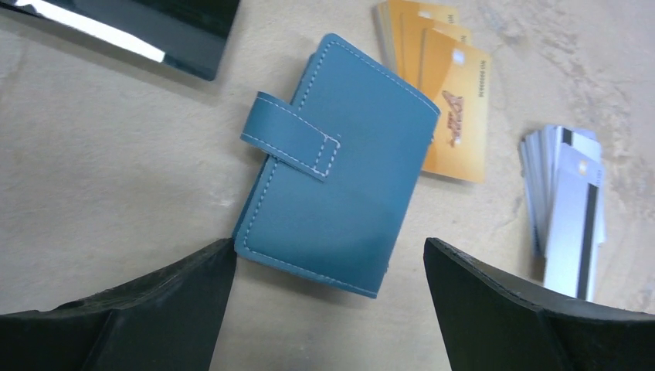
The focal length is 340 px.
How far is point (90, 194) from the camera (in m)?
0.132
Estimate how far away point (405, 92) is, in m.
0.170
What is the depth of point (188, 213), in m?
0.147
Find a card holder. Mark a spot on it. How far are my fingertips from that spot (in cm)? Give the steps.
Where the fingertips would meet: at (329, 249), depth ≈ 14.8 cm
Card holder: at (344, 139), depth ≈ 15.4 cm
Forward = object depth - fingertip depth = 15.4 - 14.8 = 0.6 cm
Right of the fingertips ≈ 0.7 cm
Down from the fingertips ≈ -4.9 cm
Distance = √(forward² + right² + down²) = √(0.6² + 0.7² + (-4.9)²) = 5.0 cm
